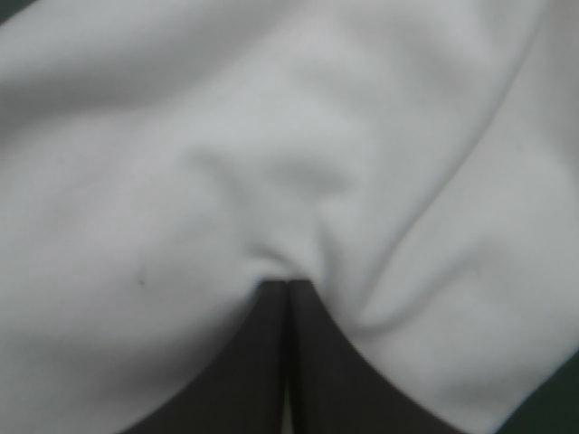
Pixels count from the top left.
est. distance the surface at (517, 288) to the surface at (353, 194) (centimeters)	5.7
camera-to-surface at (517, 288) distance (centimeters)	13.2
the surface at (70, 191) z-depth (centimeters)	11.0
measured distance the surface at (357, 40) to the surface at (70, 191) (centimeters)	8.7
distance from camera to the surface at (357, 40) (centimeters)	12.8
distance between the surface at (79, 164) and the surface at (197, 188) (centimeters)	2.9
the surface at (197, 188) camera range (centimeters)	11.4
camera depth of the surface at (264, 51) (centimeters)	12.3
